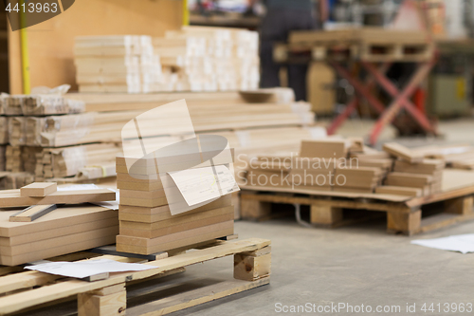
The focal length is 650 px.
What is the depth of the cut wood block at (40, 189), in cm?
367.2
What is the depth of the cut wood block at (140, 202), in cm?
346.8
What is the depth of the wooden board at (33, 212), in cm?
343.8
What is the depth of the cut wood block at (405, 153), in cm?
575.4
